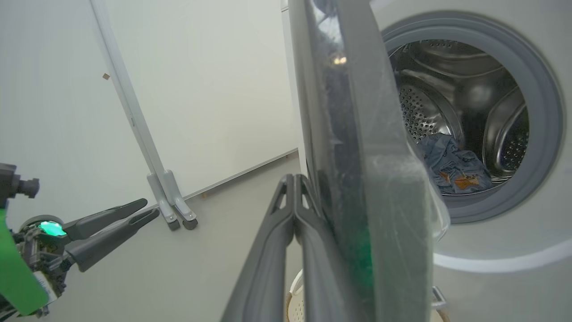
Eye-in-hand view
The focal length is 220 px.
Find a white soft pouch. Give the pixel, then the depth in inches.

I don't see the white soft pouch anywhere in the frame.

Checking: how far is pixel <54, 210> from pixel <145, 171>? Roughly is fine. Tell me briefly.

About 13 inches.

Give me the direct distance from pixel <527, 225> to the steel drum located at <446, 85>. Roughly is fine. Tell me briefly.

Close to 17 inches.

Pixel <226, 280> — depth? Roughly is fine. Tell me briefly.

It's 27 inches away.

